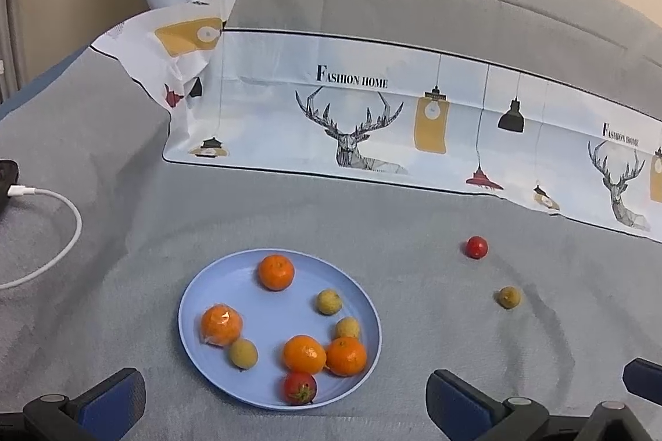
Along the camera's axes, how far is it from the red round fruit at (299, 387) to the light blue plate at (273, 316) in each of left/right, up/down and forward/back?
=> 0.025m to the left; 0.051m up; 0.084m forward.
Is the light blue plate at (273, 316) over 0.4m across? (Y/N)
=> N.
